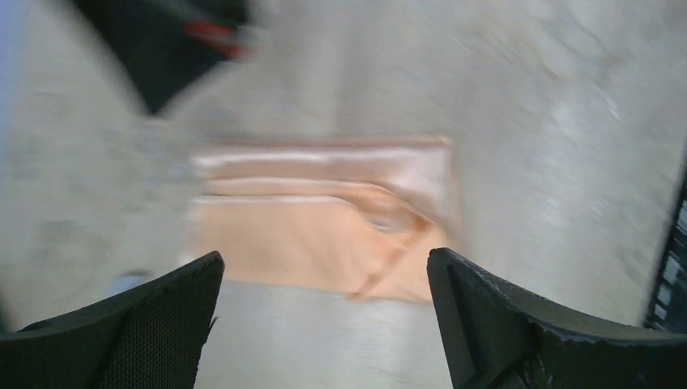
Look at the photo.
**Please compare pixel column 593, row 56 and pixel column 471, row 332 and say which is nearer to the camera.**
pixel column 471, row 332

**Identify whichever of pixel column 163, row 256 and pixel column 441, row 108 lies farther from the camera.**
pixel column 163, row 256

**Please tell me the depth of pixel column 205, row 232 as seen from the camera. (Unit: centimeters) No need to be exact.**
37 cm

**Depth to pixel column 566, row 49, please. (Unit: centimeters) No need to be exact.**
30 cm

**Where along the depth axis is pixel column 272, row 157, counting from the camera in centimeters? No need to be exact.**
35 cm

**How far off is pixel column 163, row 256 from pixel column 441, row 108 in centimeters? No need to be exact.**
33 cm

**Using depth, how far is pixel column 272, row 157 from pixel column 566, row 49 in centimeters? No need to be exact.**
29 cm

